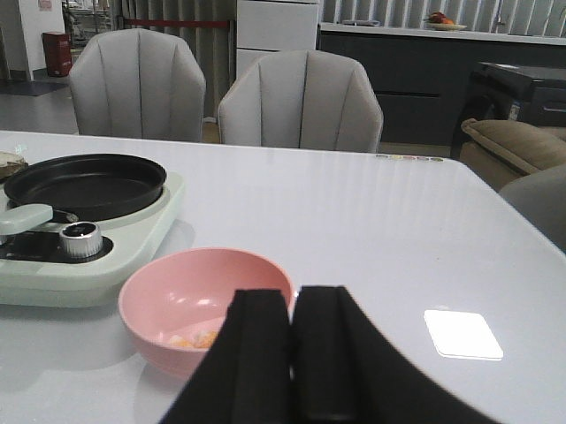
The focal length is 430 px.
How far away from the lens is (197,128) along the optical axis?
169.5 centimetres

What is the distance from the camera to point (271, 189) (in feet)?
2.285

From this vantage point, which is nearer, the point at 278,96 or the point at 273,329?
the point at 273,329

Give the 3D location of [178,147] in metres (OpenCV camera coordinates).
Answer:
(-0.206, -0.110, 0.876)

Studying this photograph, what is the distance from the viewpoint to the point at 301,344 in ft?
0.300

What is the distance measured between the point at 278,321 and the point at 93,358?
308 millimetres

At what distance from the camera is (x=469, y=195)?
0.723 meters

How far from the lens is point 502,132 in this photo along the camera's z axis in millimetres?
1468

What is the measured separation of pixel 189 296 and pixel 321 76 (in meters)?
1.058

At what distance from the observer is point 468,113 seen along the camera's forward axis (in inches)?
81.22

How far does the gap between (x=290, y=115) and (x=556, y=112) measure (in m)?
1.011

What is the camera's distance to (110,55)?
1659 millimetres

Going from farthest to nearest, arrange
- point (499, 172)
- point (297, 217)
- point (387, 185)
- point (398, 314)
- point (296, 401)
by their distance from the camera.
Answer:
1. point (499, 172)
2. point (387, 185)
3. point (297, 217)
4. point (398, 314)
5. point (296, 401)

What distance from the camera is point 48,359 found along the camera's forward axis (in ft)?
1.132

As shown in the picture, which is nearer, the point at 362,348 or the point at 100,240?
the point at 362,348

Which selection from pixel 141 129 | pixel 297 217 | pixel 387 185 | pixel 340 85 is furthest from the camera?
pixel 141 129

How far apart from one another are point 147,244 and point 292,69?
1035 millimetres

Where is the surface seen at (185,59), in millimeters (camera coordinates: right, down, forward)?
(-366, -546, 1678)

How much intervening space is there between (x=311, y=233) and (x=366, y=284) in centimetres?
12.2

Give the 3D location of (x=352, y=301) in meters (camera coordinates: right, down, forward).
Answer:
(0.017, 0.024, 0.104)

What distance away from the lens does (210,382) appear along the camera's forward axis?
0.247 feet

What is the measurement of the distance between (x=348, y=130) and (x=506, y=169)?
0.537 m
